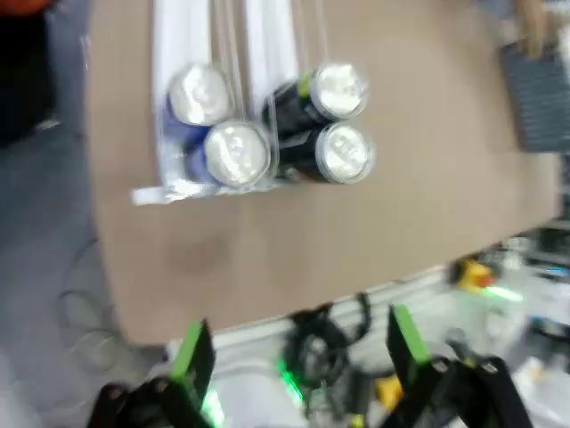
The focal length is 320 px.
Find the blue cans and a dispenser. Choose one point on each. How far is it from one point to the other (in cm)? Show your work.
Blue cans: at (234, 151), depth ≈ 23.5 cm
Dispenser: at (183, 31), depth ≈ 33.7 cm
Offset across the image ≈ 19.9 cm
Depth offset = 33.7 - 23.5 = 10.2 cm
Straight-line distance = √(offset across the image² + depth offset²) = √(19.9² + 10.2²) = 22.4 cm
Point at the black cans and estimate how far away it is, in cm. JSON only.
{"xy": [343, 149], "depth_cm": 27.5}
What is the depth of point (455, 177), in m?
0.548
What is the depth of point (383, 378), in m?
0.671
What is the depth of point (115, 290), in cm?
33.8
